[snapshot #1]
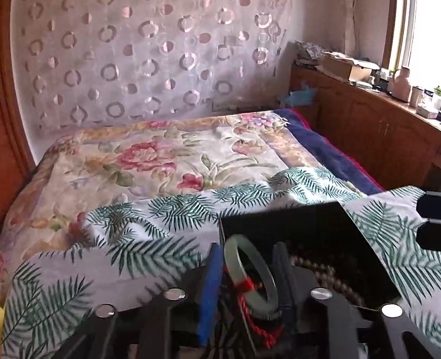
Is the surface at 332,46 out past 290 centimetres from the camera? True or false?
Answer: false
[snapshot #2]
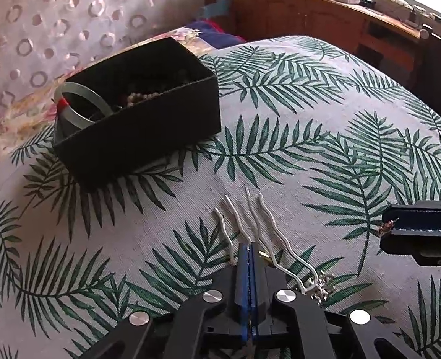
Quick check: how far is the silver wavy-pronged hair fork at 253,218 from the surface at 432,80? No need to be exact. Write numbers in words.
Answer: seventy-one centimetres
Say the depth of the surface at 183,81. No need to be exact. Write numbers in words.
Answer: twenty-two centimetres
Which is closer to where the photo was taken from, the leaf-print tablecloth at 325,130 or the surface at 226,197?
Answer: the surface at 226,197
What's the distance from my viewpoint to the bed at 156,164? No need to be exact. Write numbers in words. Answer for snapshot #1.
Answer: ninety-two centimetres
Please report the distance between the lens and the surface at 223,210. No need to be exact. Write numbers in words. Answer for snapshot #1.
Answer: sixty-eight centimetres
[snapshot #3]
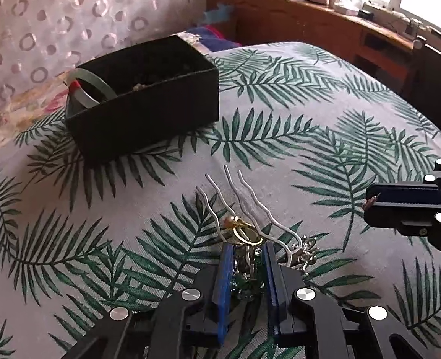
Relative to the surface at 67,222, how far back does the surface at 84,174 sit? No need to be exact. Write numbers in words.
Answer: three centimetres
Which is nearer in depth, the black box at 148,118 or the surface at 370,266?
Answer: the surface at 370,266
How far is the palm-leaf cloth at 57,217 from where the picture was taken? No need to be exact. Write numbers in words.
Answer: sixteen centimetres
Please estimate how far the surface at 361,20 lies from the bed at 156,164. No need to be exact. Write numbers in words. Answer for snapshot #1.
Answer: two hundred one centimetres
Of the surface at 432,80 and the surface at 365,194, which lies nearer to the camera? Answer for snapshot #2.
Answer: the surface at 365,194
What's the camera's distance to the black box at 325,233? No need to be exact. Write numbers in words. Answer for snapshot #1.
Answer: twenty-two centimetres
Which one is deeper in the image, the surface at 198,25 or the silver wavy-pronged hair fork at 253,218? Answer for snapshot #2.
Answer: the surface at 198,25
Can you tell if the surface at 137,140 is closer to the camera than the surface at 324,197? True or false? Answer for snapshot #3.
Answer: false
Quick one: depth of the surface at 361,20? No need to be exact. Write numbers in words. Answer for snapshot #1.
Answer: one hundred forty-one centimetres
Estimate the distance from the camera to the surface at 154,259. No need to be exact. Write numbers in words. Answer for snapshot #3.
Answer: fourteen centimetres
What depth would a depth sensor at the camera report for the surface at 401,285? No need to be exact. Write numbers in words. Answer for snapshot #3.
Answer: eleven centimetres
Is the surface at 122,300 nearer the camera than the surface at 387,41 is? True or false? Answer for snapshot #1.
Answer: true
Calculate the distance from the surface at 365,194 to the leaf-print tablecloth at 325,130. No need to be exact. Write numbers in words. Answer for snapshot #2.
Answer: seven centimetres
